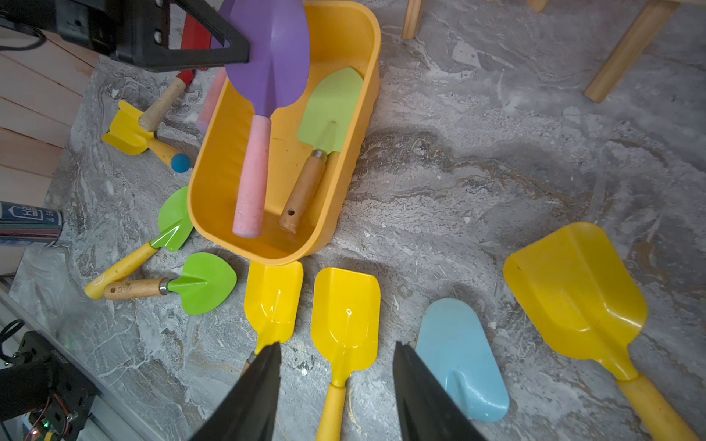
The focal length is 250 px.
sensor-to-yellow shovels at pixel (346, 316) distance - 247 mm
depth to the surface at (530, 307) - 194 mm
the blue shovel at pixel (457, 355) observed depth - 208 mm
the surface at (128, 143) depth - 404 mm
